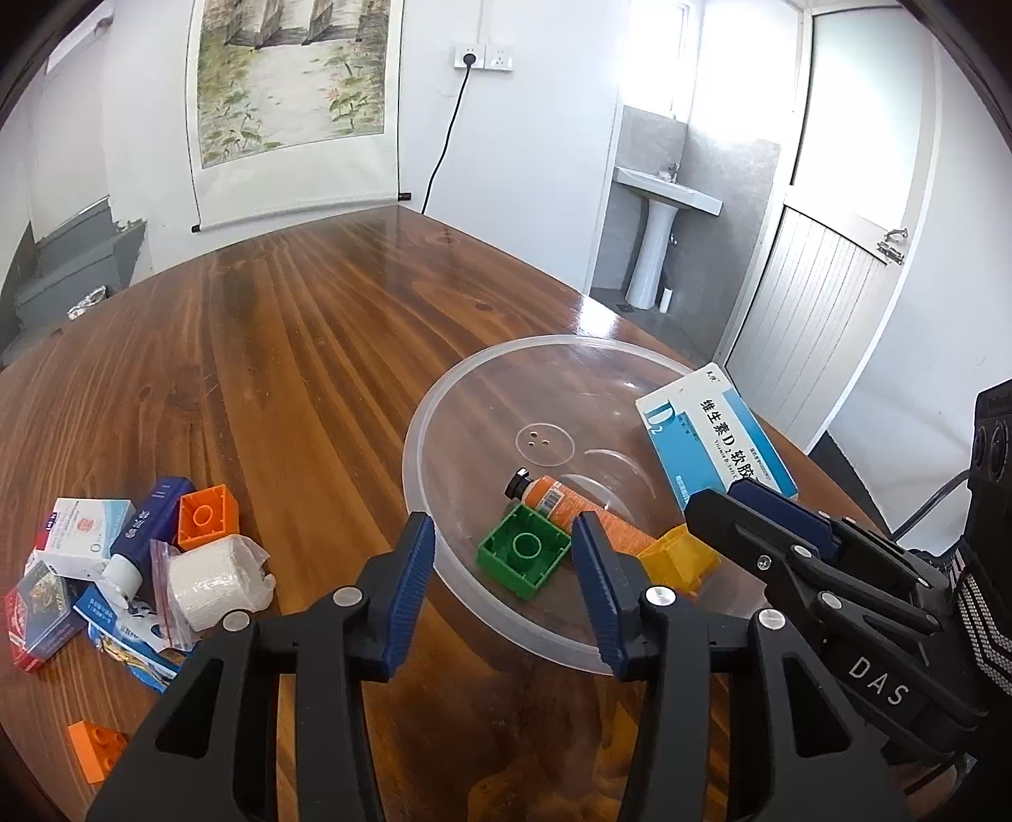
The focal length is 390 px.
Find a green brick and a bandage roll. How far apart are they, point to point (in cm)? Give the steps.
Green brick: pixel (522, 556), depth ≈ 16.0 cm
Bandage roll: pixel (210, 582), depth ≈ 12.1 cm
Difference across the image ≈ 13.2 cm
Depth difference = 16.0 − 12.1 = 3.9 cm
Distance = √(difference across the image² + depth difference²) = √(13.2² + 3.9²) = 13.8 cm
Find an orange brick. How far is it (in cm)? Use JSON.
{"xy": [207, 518], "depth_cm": 15.9}
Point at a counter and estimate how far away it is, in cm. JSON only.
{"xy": [264, 353], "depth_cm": 28.6}
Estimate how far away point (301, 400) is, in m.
0.25
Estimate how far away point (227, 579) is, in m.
0.12
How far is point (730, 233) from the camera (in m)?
1.45
